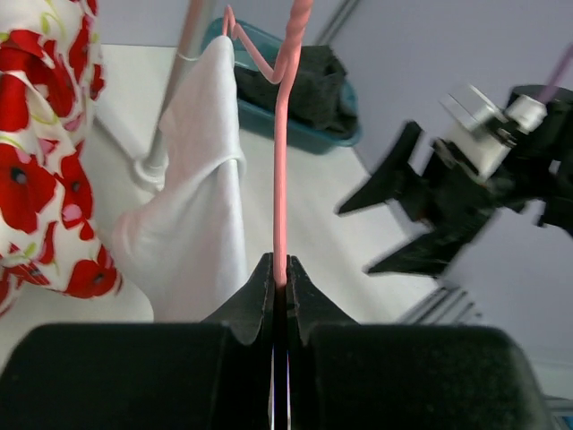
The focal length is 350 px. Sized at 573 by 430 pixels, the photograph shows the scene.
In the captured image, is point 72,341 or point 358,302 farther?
point 358,302

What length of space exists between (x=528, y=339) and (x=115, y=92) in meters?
0.99

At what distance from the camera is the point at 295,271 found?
0.12m

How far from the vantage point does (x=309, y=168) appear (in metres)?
0.77

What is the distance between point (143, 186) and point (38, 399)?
55.8cm

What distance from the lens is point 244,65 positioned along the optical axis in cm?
81.7

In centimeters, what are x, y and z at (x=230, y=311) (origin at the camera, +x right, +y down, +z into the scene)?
(-1.4, 2.3, 8.6)

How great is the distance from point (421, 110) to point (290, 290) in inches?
32.26

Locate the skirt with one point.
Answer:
[201, 197]

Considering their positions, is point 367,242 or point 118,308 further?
point 367,242

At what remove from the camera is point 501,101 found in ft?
2.25

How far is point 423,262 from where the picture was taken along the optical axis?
344 millimetres

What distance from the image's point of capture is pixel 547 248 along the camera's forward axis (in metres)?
0.70

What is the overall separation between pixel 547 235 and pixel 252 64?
28.92 inches

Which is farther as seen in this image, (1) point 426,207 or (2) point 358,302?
(2) point 358,302

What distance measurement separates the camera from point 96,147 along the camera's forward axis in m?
0.54

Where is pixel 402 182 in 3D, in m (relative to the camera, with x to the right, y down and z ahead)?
(0.127, -0.040, 0.385)

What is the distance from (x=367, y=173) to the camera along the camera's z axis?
87.5 centimetres
